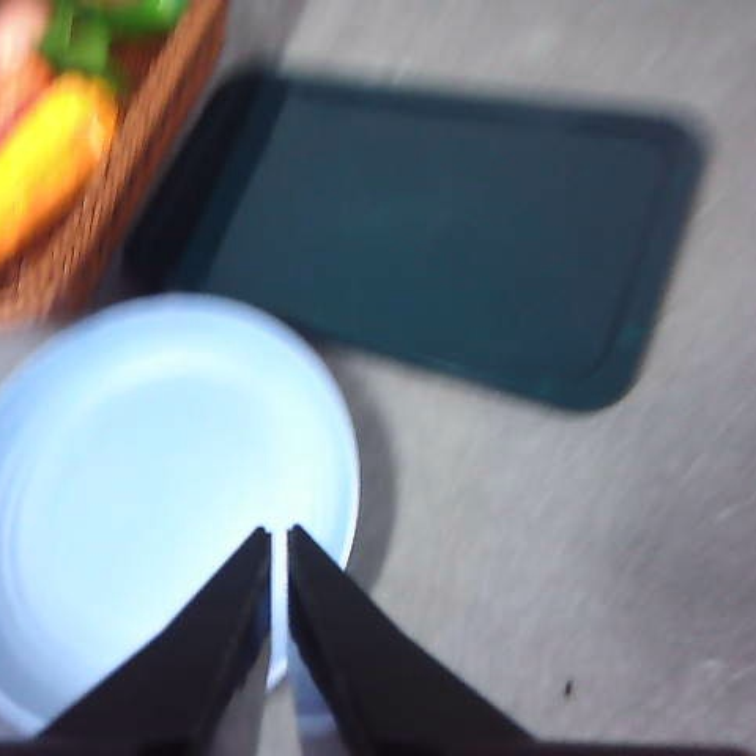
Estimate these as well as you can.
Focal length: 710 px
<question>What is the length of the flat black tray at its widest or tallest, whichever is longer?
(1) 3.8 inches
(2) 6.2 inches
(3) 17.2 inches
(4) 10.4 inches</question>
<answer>(4) 10.4 inches</answer>
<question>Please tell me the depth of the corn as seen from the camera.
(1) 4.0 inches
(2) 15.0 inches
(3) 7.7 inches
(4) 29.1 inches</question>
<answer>(2) 15.0 inches</answer>
